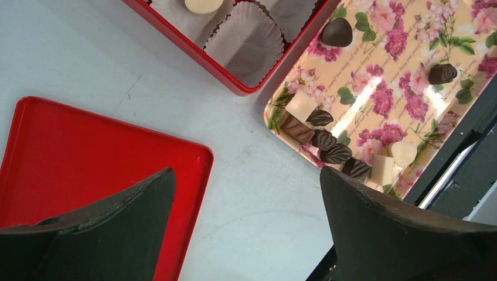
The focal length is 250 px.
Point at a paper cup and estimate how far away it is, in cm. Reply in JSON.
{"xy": [244, 46], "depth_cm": 27.7}
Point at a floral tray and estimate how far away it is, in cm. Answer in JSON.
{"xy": [364, 79], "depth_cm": 30.1}
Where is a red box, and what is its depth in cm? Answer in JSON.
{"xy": [237, 87], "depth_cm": 23.1}
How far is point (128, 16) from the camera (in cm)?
26.0
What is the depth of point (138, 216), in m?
0.099
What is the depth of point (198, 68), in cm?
27.6
